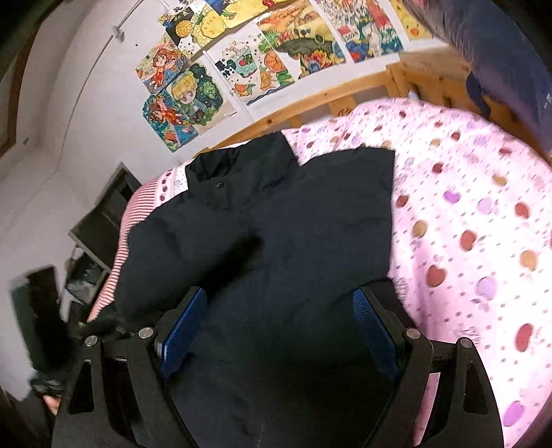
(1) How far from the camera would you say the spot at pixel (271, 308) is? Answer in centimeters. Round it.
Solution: 20 centimeters
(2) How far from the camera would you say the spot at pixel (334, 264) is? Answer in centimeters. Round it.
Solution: 19 centimeters
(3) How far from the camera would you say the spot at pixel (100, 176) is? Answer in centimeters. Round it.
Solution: 133 centimeters
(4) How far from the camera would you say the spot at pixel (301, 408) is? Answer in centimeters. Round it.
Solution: 12 centimeters
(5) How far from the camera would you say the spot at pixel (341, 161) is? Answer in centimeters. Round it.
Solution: 26 centimeters
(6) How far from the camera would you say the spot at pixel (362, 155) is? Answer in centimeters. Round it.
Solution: 25 centimeters
